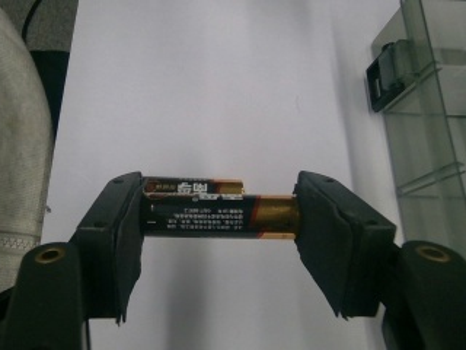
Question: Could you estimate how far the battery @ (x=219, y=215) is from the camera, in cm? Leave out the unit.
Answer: 8.2

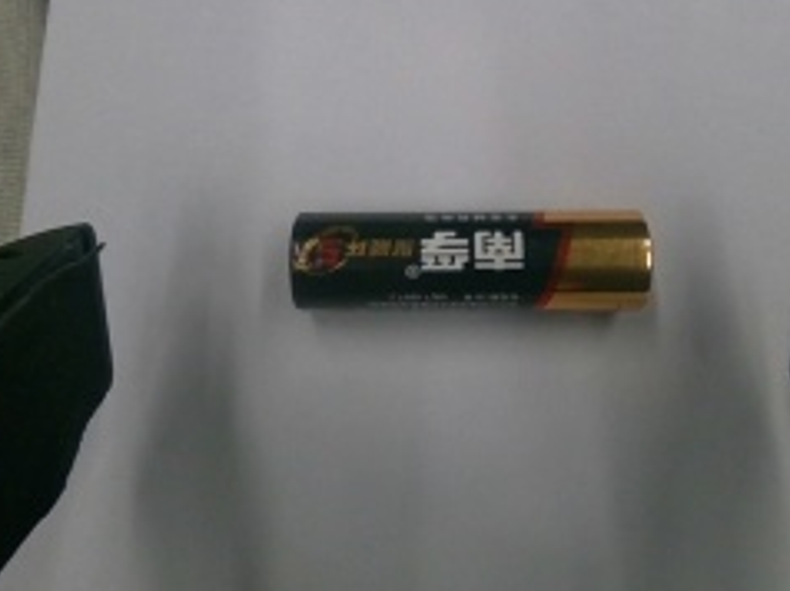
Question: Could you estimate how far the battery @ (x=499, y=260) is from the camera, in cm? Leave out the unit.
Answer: 9.7

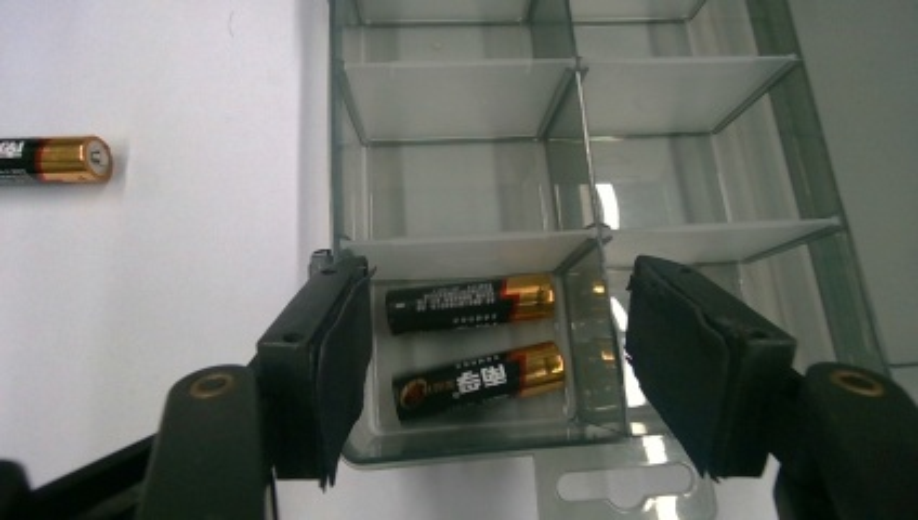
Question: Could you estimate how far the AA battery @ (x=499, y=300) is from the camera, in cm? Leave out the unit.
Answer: 13.8

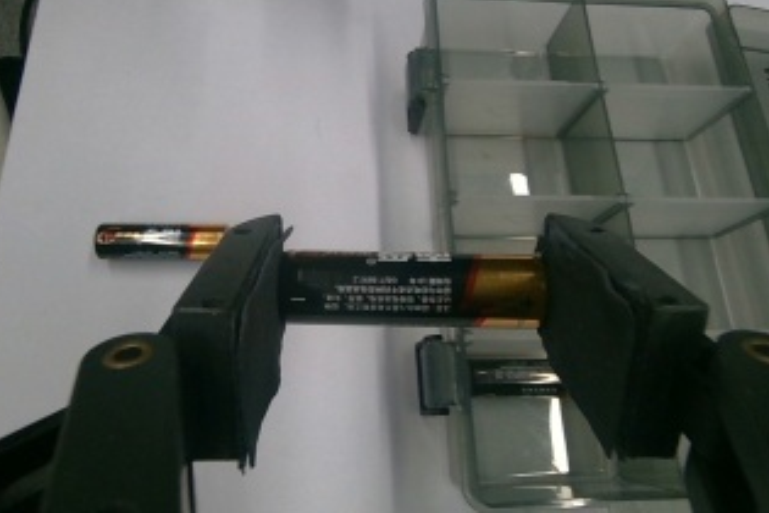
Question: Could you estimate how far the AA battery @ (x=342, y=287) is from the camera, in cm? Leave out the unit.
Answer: 8.3

